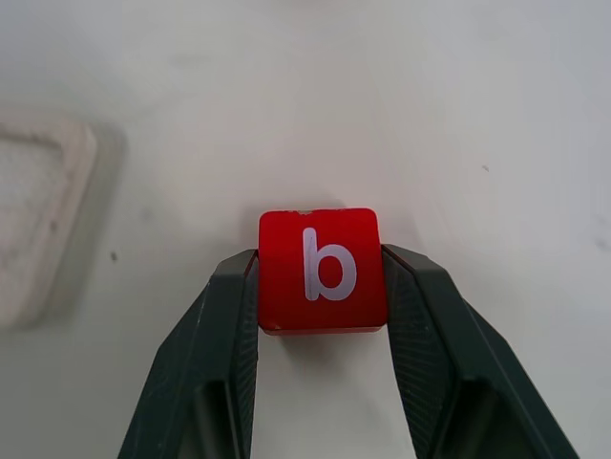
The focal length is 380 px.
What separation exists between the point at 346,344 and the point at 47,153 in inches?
3.92

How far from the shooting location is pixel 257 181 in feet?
0.380

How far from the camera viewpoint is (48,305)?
100mm

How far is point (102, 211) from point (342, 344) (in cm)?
7.9

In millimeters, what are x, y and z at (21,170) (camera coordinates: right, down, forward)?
(-76, -16, 102)

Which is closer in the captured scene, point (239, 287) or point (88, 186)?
point (239, 287)

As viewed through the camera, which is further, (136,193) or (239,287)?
(136,193)

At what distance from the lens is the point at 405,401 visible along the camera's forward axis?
79 millimetres

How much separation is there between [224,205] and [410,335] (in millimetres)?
66

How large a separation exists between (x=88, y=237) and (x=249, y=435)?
71 millimetres

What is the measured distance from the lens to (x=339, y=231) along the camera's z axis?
0.317 feet

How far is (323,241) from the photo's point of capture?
9.6 centimetres

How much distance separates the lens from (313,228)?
0.320ft

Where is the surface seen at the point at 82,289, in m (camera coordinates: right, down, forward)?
(-0.059, 0.016, 0.102)

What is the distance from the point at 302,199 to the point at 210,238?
0.030 meters

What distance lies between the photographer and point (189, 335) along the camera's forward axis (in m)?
0.066

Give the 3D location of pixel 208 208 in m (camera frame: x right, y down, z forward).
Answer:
(-0.027, -0.006, 0.113)

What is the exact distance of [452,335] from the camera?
6.3 centimetres

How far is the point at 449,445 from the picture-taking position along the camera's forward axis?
0.065 m

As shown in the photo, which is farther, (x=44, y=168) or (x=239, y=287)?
(x=44, y=168)
